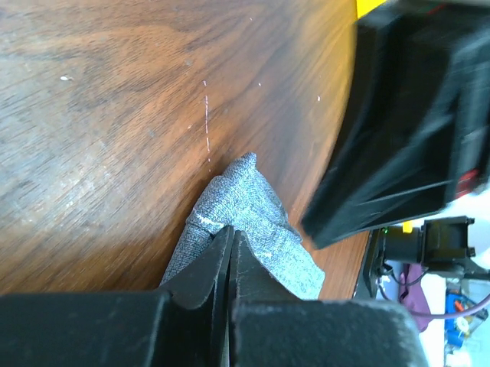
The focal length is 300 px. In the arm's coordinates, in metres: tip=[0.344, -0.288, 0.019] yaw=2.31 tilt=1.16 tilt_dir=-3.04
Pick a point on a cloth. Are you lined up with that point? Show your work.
Cloth: at (239, 199)
Spot straight below the gripper: (213, 232)
Offset right in the picture ~ 0.003 m
Offset up in the picture ~ 0.017 m
Picture right, in the arm's axes = (cos(yaw), sin(yaw)) = (cos(2.31), sin(2.31)) = (-0.674, 0.739)
Picture up, in the arm's axes = (-sin(yaw), cos(yaw)) = (-0.739, -0.674)
Move = offset right * picture right + offset up * picture up = 0.003 * (-0.674, 0.739) + 0.017 * (-0.739, -0.674) = (-0.015, -0.009) m
Target = tip + move = (0.344, -0.288) + (-0.015, -0.009) = (0.329, -0.297) m
Length of the move = sqrt((-0.015)**2 + (-0.009)**2) = 0.017 m
Lined up (within 0.02 m)? 0.017 < 0.02, so yes
